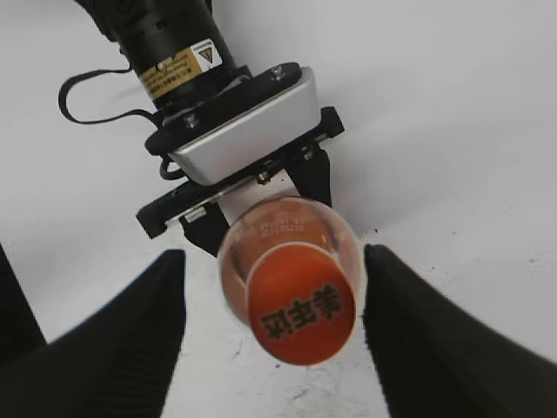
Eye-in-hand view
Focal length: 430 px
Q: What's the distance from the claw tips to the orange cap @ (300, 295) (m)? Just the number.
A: 0.009
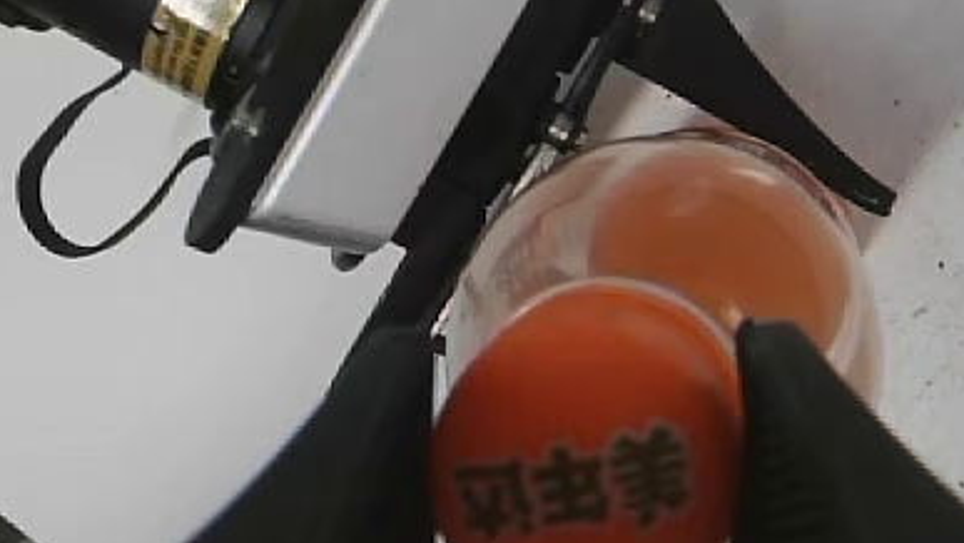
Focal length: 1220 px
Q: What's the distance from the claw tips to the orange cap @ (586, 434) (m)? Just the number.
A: 0.015
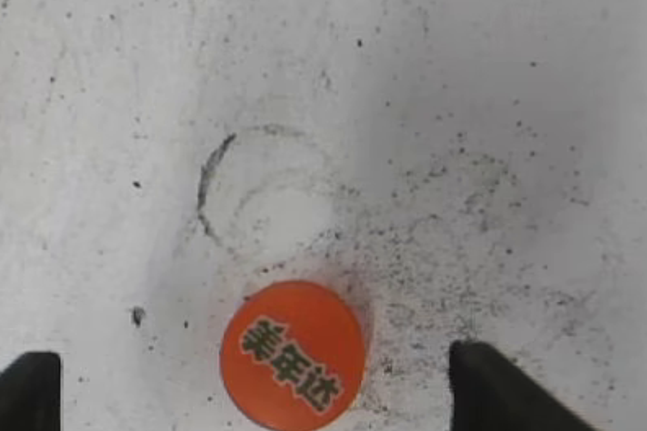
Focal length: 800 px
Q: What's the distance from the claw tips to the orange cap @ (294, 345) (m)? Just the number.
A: 0.037
